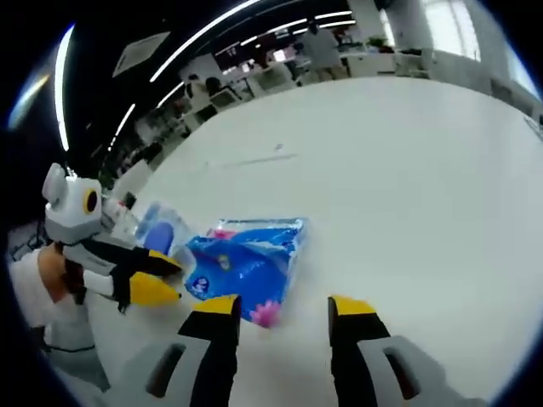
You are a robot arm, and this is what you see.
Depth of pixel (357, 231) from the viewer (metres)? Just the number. 0.157
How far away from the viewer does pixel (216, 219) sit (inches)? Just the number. 10.2
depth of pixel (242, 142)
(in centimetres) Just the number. 43.0
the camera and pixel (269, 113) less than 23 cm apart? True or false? False
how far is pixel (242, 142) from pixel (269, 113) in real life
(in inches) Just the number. 7.3
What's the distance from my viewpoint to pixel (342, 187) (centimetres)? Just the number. 20.1
